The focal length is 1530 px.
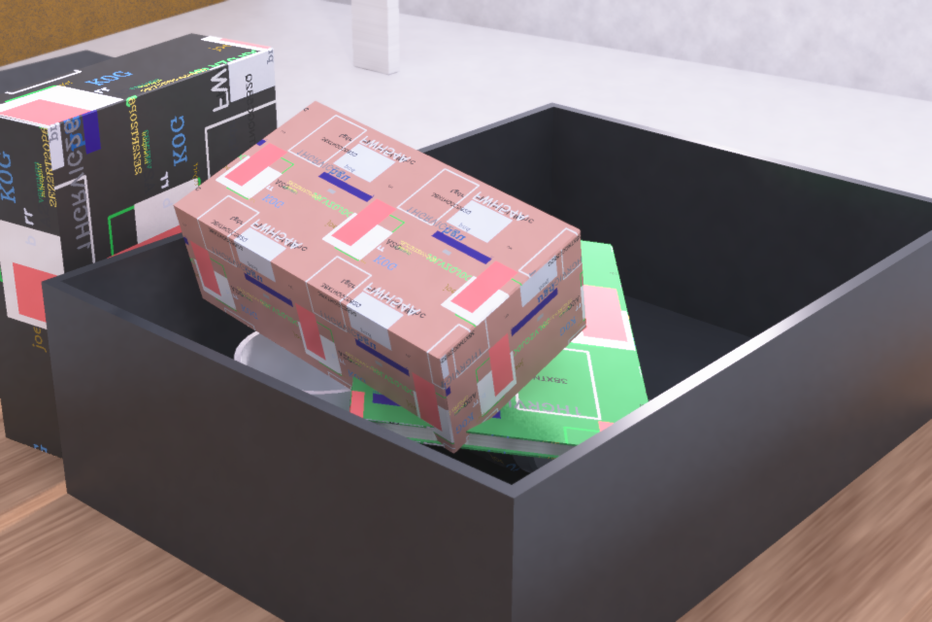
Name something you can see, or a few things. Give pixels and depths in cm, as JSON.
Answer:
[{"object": "box", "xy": [386, 268], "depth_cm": 68.7}]

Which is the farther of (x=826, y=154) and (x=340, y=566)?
(x=826, y=154)

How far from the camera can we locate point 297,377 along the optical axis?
0.806m

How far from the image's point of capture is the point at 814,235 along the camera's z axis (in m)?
0.909

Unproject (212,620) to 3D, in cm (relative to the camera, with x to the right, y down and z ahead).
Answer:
(-11.6, 14.1, 69.8)

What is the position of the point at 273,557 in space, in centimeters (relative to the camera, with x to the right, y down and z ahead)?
(-8.6, 11.0, 68.7)

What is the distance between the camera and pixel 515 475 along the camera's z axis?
31.85 inches

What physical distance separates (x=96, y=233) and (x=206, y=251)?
7.9 centimetres

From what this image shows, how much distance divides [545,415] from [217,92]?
0.902 feet

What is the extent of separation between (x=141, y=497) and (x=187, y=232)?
0.131 meters

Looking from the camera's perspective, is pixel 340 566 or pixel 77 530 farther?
pixel 77 530

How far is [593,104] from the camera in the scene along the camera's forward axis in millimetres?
3561

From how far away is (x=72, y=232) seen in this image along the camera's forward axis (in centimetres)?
77.0

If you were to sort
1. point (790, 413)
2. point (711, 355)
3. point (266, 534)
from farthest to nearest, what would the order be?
point (711, 355), point (790, 413), point (266, 534)

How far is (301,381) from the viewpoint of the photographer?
808 mm

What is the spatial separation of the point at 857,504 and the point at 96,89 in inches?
17.67

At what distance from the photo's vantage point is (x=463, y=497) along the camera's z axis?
1.923ft

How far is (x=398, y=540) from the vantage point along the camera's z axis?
0.622m
